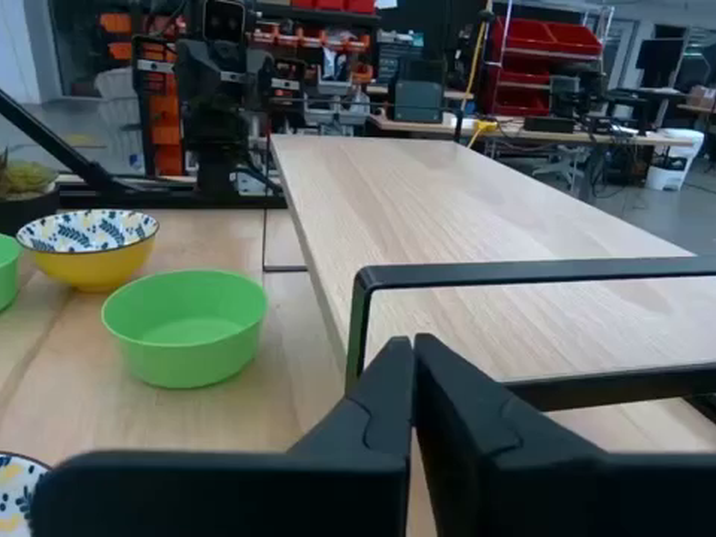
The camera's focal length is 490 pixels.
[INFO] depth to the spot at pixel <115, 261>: 0.43 m.
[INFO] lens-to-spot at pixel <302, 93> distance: 0.58 m.
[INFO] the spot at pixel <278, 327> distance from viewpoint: 0.43 m.
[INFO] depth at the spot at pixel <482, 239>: 0.25 m.
